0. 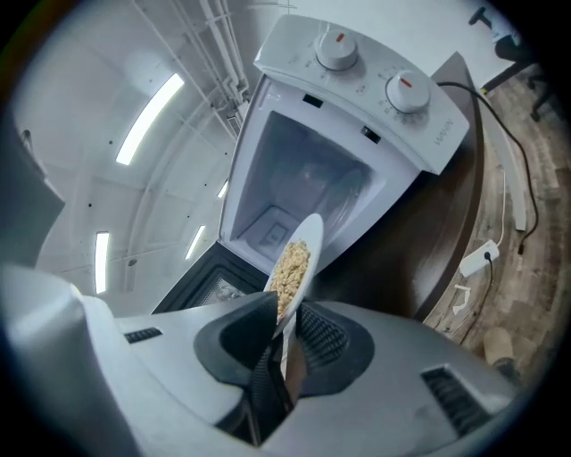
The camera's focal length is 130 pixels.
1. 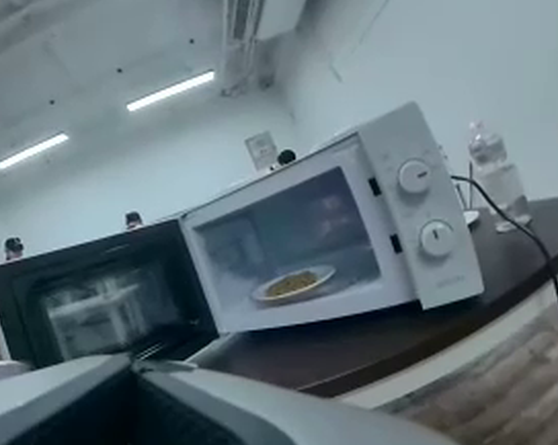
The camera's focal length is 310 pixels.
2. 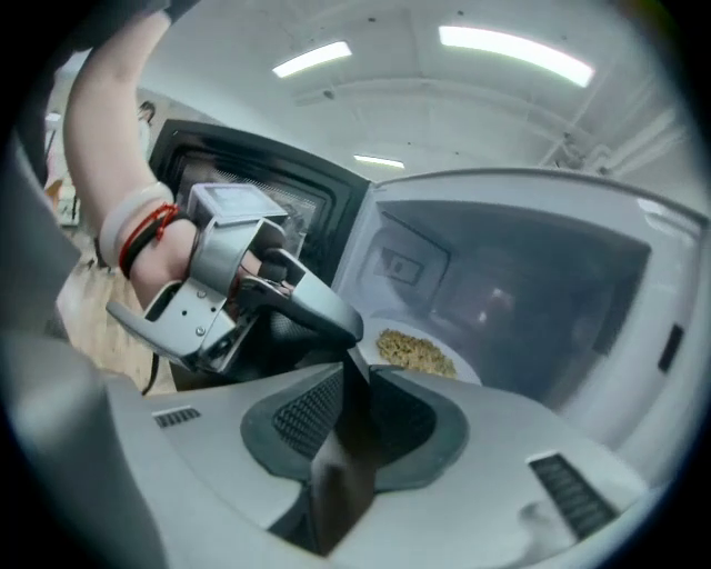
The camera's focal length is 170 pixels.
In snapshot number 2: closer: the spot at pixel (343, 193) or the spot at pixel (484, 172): the spot at pixel (484, 172)
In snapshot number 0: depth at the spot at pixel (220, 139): 280 cm
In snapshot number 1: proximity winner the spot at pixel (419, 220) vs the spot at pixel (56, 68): the spot at pixel (419, 220)
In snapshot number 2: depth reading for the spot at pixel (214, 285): 8 cm
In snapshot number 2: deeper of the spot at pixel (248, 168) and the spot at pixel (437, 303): the spot at pixel (437, 303)
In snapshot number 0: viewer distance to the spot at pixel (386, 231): 16 cm
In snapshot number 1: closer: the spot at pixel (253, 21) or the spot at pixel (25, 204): the spot at pixel (253, 21)
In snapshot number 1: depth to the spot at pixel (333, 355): 41 cm
